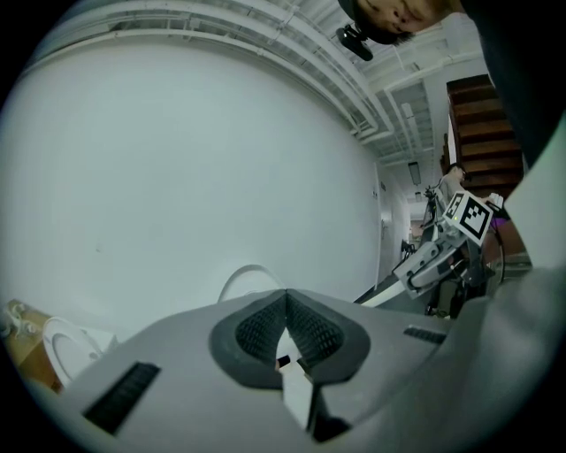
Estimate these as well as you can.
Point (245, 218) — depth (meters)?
Roughly 0.633 m.
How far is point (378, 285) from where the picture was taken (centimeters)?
Around 173.7 cm.
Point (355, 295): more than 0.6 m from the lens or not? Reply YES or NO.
YES
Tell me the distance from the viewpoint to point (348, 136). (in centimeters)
Around 130.9 cm.
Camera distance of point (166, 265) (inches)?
Maybe 17.1 in.
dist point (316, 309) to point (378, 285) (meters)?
About 2.380 m apart.
